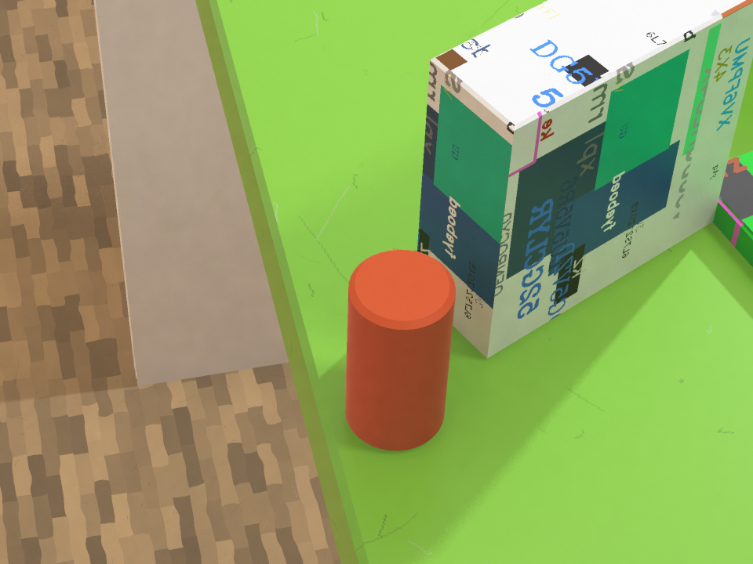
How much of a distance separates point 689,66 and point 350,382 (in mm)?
110

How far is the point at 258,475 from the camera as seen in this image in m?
1.284

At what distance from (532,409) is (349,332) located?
5.8cm

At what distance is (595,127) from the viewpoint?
1.378 ft

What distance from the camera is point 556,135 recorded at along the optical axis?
41.1cm

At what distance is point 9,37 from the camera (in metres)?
1.589

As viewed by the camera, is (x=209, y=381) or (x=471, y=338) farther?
(x=209, y=381)

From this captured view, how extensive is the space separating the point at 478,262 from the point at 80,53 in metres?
1.190

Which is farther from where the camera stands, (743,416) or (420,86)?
(420,86)

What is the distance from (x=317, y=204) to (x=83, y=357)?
88.6cm

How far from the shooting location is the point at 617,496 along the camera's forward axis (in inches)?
16.97

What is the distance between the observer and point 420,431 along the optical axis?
433mm

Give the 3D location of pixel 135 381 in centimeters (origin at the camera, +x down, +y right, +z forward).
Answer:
(7.3, -17.7, 133.8)

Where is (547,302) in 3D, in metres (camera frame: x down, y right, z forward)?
(0.005, 0.043, 0.459)

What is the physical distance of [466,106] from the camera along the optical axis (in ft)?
1.345

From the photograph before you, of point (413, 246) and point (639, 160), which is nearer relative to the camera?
point (639, 160)

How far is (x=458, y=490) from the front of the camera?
0.431 m
